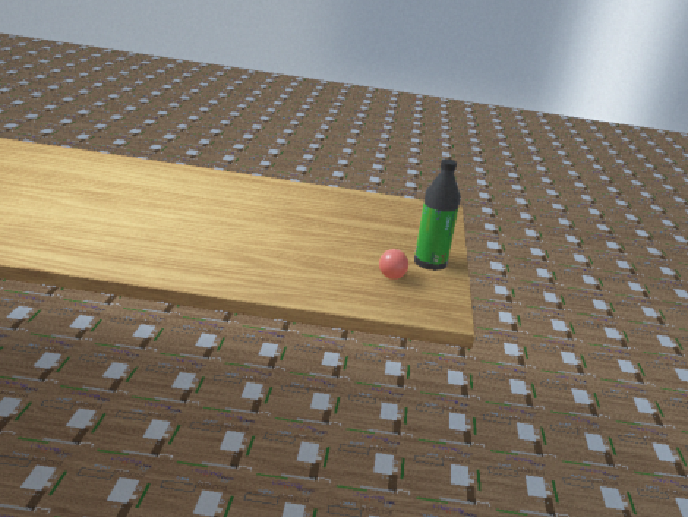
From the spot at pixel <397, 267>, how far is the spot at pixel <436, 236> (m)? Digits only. 0.108
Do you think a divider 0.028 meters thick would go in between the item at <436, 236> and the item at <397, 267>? Yes.
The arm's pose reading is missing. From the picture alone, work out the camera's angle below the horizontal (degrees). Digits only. 29
